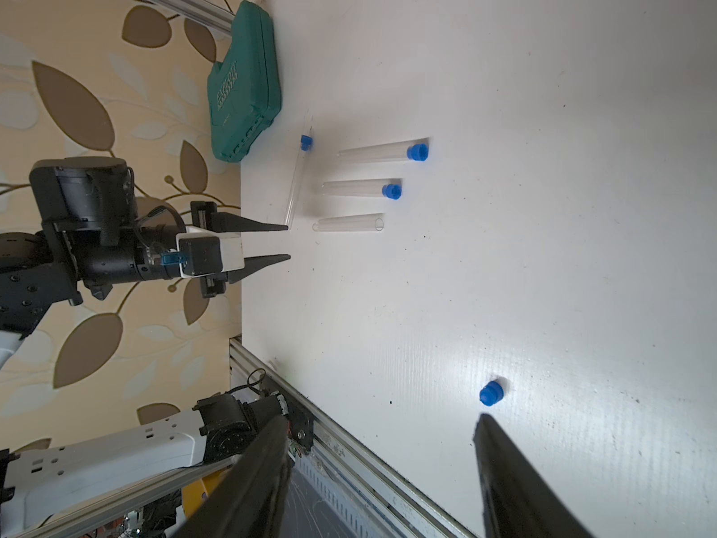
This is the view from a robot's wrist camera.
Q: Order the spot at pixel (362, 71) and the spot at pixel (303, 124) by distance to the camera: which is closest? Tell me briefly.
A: Pretty sure it's the spot at pixel (362, 71).
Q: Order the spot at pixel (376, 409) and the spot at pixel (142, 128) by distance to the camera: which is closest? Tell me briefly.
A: Pretty sure it's the spot at pixel (376, 409).
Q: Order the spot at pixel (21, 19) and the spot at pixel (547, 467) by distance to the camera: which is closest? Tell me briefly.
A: Pretty sure it's the spot at pixel (547, 467).
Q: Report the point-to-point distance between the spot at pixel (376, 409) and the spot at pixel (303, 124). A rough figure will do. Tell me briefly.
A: Roughly 16 inches in a straight line.
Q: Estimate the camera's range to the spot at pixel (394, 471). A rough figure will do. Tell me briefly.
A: It's 15 inches away.
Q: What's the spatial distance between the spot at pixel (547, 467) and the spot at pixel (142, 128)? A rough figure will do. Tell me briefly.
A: Around 34 inches, point to point.
